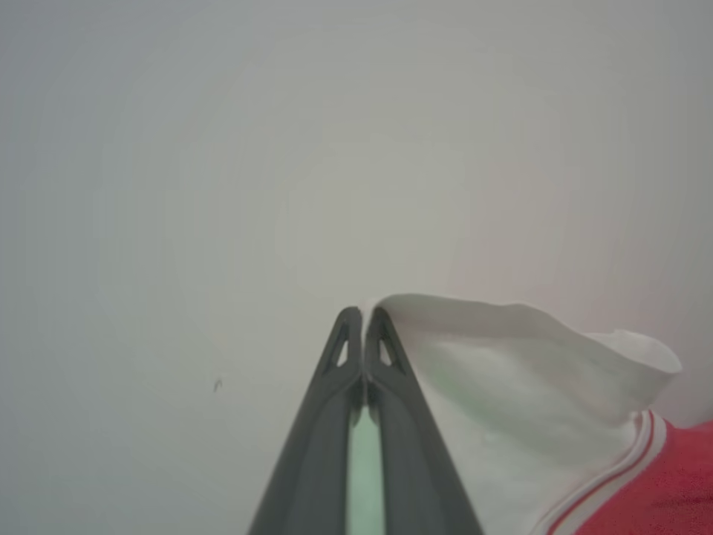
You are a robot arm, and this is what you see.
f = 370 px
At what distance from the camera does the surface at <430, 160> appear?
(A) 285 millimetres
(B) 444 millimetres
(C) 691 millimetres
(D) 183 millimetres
(A) 285 millimetres
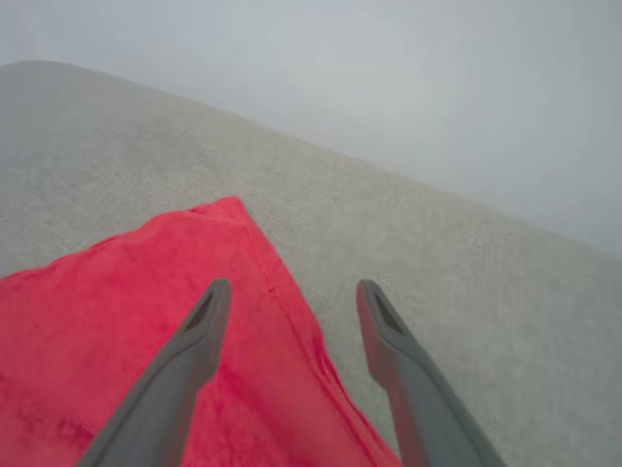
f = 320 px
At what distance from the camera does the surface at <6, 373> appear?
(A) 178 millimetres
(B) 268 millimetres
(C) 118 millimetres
(A) 178 millimetres
